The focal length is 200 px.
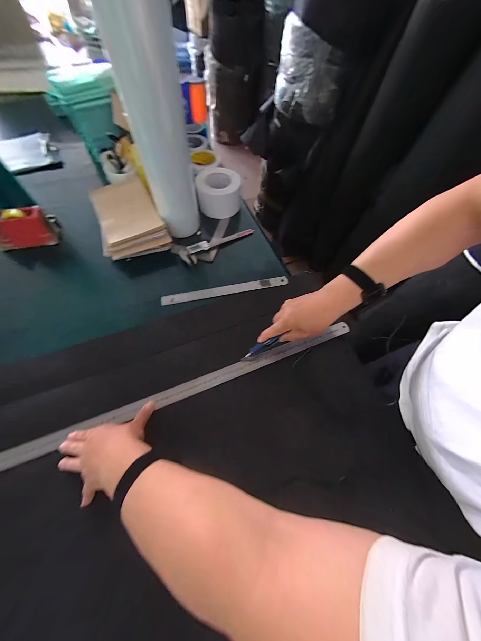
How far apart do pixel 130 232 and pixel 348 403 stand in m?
0.644

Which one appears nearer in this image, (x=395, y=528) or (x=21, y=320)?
(x=395, y=528)

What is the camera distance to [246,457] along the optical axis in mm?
339

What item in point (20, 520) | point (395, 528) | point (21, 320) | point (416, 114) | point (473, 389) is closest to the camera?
point (473, 389)

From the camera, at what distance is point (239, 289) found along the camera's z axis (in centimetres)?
53.4

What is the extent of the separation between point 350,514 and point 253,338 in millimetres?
317

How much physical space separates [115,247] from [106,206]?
148mm

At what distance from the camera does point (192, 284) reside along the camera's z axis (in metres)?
0.575

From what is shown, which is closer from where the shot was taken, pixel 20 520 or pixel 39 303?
pixel 20 520

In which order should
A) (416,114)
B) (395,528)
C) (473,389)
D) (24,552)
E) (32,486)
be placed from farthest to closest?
(416,114) → (32,486) → (24,552) → (395,528) → (473,389)

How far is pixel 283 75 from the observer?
0.933m

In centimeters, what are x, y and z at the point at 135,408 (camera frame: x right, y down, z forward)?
(-20.5, 17.2, 39.9)

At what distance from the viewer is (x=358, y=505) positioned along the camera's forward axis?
0.284 metres

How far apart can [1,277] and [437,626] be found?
0.914 m

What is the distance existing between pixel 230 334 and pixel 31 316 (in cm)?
60.4

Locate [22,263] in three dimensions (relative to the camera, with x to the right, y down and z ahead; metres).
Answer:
(-0.629, -0.164, 0.590)

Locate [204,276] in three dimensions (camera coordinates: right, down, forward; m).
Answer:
(-0.102, -0.123, 0.578)

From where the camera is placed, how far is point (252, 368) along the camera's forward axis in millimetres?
442

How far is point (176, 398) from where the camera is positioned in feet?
1.331

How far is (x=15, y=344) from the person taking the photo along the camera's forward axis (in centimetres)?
56.4

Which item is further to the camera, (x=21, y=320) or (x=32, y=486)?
(x=21, y=320)

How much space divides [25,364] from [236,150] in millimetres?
2697

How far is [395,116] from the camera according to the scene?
0.851 meters
